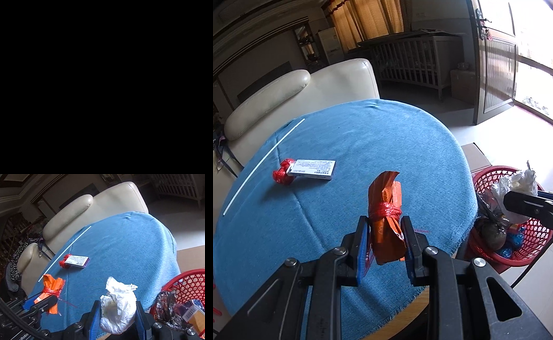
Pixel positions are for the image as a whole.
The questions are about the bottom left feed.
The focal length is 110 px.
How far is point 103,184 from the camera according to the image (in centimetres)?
406.6

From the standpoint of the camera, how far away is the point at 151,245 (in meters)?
0.30

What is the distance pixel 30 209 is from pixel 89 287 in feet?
18.07

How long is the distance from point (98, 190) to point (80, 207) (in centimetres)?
413.5

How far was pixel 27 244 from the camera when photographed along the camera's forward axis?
1022mm

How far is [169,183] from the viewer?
1.47 m

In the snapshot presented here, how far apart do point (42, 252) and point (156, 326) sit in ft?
3.59

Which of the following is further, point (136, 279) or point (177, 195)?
point (177, 195)

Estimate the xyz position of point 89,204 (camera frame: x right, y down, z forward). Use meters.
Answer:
(-0.110, -0.415, 0.823)

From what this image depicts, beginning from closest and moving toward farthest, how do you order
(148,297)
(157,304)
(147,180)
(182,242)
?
(157,304) → (148,297) → (182,242) → (147,180)

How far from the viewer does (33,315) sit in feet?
0.41

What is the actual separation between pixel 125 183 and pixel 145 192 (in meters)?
1.80

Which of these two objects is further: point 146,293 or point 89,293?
point 89,293

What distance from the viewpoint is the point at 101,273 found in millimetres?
344

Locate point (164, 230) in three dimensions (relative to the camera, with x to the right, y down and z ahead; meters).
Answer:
(0.201, -0.094, 0.330)

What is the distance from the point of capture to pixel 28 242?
103.4 centimetres

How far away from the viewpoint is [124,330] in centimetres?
9.2

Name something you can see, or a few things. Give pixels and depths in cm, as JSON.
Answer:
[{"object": "cardboard box", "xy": [196, 257], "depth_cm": 34.6}, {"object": "crumpled white plastic bag", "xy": [118, 308], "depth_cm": 9.2}]
